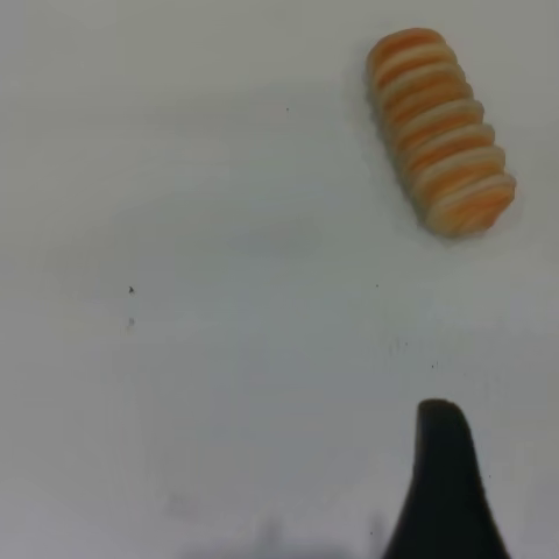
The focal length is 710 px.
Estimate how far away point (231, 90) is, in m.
0.50
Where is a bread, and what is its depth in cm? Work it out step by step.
Pixel: (440, 129)
Edges: (389, 35), (481, 230)
Size in the image = √((481 − 389)² + (230 − 35)²) = 216 px
Actual size ≈ 14.7 cm
Distance = focal length × actual size ÷ size in the image = 710 × 14.7 ÷ 216 = 48.3 cm
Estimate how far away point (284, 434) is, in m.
0.42
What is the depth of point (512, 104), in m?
0.51
